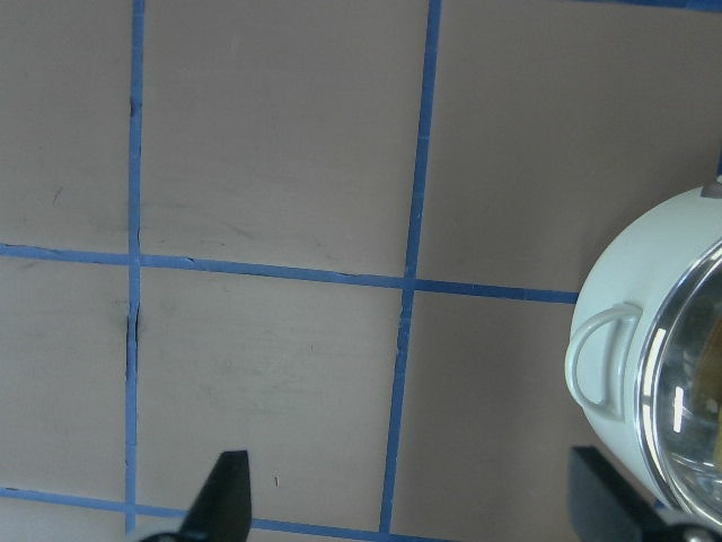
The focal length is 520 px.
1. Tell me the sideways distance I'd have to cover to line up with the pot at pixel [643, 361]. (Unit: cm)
I need to move sideways to line up with the pot at pixel [643, 361], and the move is 15.0cm to the right.
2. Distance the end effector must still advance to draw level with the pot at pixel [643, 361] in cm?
The along-axis distance from the fingertips to the pot at pixel [643, 361] works out to 14.1cm.
